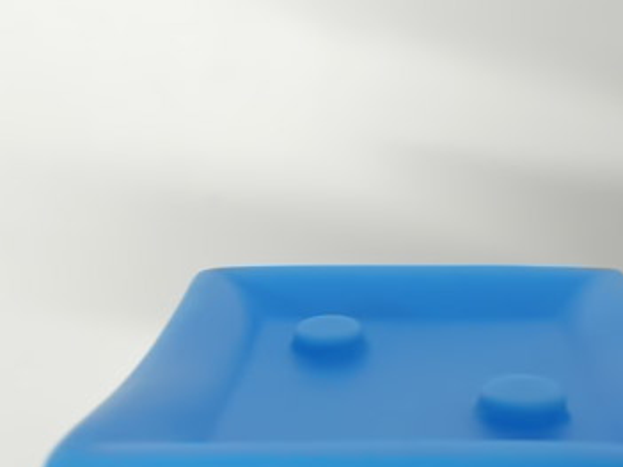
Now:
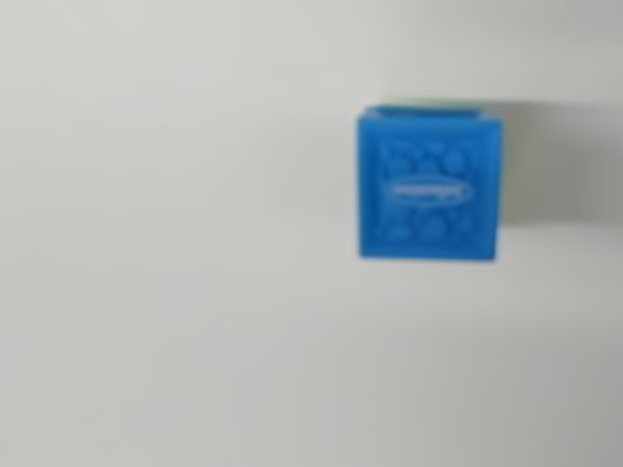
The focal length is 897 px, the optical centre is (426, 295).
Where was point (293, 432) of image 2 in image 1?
out of view
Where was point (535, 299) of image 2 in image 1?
out of view
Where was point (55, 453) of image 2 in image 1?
out of view
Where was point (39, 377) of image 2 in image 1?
out of view
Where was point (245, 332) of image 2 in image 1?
out of view
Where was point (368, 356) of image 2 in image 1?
out of view
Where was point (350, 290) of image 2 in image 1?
out of view
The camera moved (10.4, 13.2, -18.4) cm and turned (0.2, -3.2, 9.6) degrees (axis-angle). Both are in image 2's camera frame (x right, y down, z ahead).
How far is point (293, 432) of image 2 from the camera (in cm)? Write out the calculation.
Same point in image 1: out of view, so can't triangulate
Estimated depth ≈ 47.6 cm
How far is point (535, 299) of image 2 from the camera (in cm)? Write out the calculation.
Same point in image 1: out of view, so can't triangulate
Estimated depth ≈ 45.4 cm
